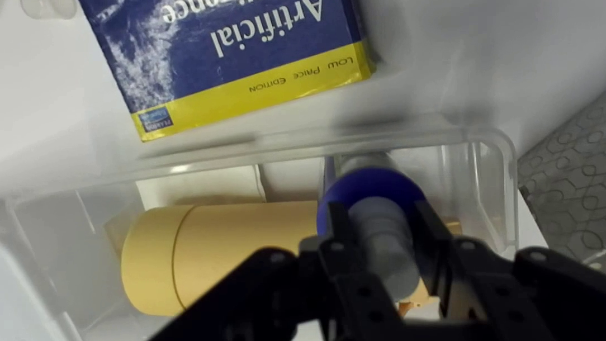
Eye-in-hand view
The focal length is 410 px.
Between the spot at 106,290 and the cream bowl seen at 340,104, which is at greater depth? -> I can't see the cream bowl here.
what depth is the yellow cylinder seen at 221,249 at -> About 30.0 centimeters from the camera.
